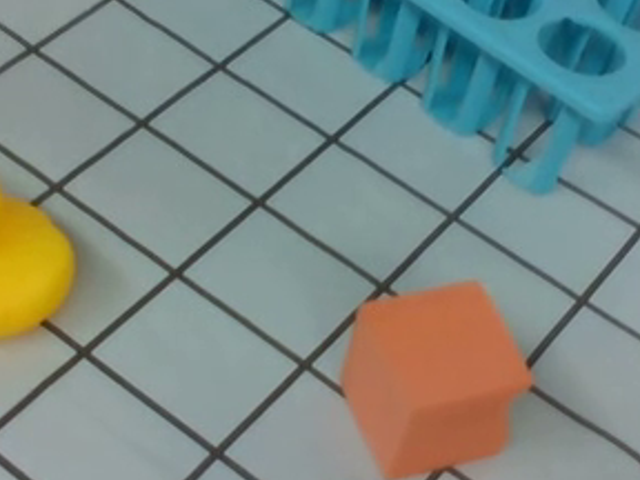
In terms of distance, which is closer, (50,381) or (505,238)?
(50,381)

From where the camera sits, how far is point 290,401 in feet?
1.226

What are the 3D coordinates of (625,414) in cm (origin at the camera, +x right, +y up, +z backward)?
(8.8, -5.1, -39.2)

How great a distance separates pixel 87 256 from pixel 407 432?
114mm

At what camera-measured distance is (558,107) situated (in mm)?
468

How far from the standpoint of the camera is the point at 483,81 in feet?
1.450

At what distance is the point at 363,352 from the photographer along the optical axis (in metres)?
0.355

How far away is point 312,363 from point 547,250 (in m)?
0.093

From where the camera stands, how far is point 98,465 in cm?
34.9

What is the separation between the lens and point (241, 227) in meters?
0.412

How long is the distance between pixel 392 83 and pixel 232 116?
0.061 meters

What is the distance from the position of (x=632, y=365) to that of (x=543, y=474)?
0.053m

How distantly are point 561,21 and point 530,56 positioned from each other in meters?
0.022

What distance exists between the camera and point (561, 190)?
448 mm

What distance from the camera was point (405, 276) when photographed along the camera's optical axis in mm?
412

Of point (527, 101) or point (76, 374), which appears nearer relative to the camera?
point (76, 374)

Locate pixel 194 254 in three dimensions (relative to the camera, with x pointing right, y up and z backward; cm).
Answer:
(-3.8, -0.4, -40.3)

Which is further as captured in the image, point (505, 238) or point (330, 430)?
point (505, 238)

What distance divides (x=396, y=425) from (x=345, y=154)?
123 mm

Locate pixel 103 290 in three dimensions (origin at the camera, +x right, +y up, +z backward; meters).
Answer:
(-0.063, -0.015, -0.388)

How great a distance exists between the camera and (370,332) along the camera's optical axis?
34.9cm
